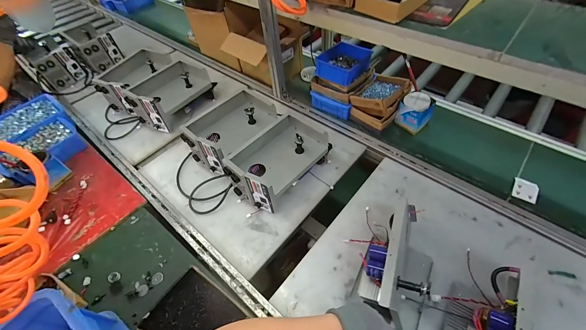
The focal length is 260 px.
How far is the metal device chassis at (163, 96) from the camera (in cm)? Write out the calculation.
Opposite edges: (138, 116), (209, 77)
Real size ~ 34.2 cm
Size in pixels = sqrt((209 - 138)**2 + (116 - 77)**2) = 81 px
Depth = focal length * real size / size in pixels = 260 * 34.2 / 81 = 109.8 cm
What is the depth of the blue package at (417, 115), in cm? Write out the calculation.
Opposite edges: (426, 94), (403, 129)
Real size ~ 14.9 cm
Size in pixels = sqrt((426 - 403)**2 + (129 - 94)**2) = 42 px
Depth = focal length * real size / size in pixels = 260 * 14.9 / 42 = 92.2 cm
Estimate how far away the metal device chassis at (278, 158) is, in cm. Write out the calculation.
Opposite edges: (252, 204), (326, 132)
Real size ~ 32.6 cm
Size in pixels = sqrt((326 - 252)**2 + (204 - 132)**2) = 103 px
Depth = focal length * real size / size in pixels = 260 * 32.6 / 103 = 82.3 cm
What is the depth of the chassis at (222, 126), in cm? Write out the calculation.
Opposite edges: (194, 159), (256, 97)
Real size ~ 30.8 cm
Size in pixels = sqrt((256 - 194)**2 + (159 - 97)**2) = 88 px
Depth = focal length * real size / size in pixels = 260 * 30.8 / 88 = 91.0 cm
